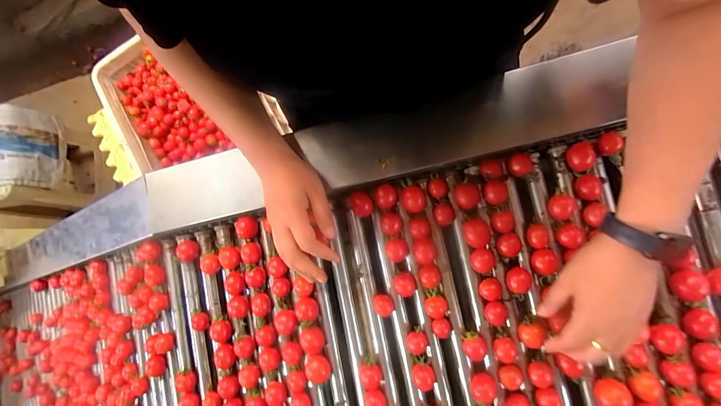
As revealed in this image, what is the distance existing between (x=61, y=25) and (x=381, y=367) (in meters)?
1.973

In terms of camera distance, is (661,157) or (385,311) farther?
(385,311)

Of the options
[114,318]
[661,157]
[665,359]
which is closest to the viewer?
[661,157]

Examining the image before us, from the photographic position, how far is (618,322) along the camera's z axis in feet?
1.047

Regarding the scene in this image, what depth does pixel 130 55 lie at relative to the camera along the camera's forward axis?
91.7 centimetres

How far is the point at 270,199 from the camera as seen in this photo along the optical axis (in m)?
0.397

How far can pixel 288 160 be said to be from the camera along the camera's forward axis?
15.76 inches

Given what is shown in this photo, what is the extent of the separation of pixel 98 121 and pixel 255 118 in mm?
719

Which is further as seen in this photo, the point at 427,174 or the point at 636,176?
the point at 427,174

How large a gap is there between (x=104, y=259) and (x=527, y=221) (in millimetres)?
658

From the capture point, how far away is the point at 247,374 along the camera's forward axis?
0.450 meters

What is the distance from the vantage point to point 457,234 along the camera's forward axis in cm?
43.5

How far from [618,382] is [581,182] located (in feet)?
0.691

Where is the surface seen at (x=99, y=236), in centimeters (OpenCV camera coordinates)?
(-41.2, 5.3, 56.2)

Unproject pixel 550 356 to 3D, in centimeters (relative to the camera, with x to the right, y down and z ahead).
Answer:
(21.2, 17.1, 39.7)

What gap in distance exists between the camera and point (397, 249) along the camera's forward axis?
0.426m

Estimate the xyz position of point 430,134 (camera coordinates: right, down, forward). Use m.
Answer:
(0.084, -0.082, 0.428)

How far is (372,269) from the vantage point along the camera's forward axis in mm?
450

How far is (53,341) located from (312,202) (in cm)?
73.2

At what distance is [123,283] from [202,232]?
16.5 cm

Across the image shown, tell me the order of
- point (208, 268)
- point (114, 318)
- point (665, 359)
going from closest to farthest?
point (665, 359)
point (208, 268)
point (114, 318)

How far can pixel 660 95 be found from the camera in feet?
0.992

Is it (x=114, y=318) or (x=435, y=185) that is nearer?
(x=435, y=185)
